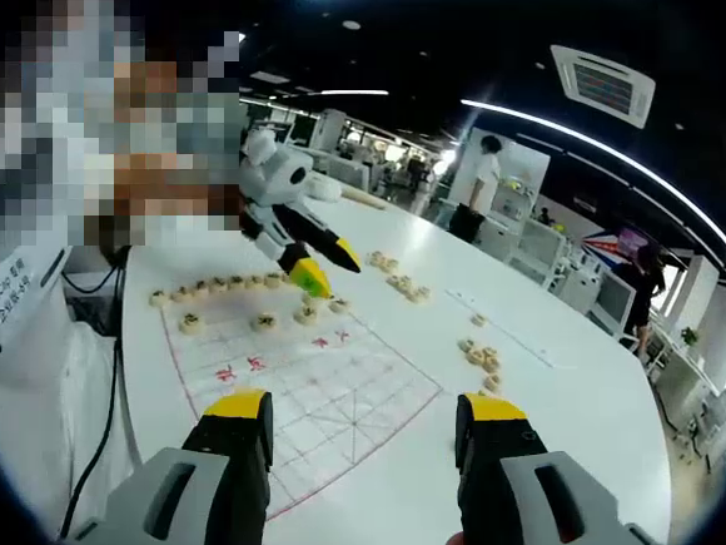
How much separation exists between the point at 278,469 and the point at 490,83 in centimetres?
421.1

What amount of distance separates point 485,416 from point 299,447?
0.168 m

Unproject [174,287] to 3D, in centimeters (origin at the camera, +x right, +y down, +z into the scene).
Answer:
(-26.2, 2.1, 30.0)

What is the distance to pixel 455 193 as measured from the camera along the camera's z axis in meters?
4.906

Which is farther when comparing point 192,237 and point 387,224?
point 387,224

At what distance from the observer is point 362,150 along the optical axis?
504.4 centimetres

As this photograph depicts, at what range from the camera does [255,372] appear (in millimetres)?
238

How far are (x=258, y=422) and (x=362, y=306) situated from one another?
1.101 feet

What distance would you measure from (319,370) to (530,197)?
409.1 cm

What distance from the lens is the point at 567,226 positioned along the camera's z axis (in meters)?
3.990

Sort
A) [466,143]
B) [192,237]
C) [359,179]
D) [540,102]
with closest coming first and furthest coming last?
1. [192,237]
2. [359,179]
3. [540,102]
4. [466,143]

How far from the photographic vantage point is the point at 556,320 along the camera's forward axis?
2.049 feet

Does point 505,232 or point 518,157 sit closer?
point 505,232

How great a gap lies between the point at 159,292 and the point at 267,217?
0.573 ft

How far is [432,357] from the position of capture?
34.4cm

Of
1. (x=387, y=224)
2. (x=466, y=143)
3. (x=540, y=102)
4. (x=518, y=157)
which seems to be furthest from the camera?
(x=466, y=143)

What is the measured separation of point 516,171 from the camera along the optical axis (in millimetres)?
3454

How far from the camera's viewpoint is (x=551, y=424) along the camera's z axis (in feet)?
0.848

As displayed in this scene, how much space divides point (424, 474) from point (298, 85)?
6.106 m

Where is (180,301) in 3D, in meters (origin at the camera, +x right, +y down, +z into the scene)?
(-0.232, 0.036, 0.278)

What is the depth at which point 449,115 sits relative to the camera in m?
4.507

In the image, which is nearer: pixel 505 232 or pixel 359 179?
pixel 359 179

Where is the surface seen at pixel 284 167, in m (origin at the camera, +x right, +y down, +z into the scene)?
(-0.084, -0.113, 0.260)
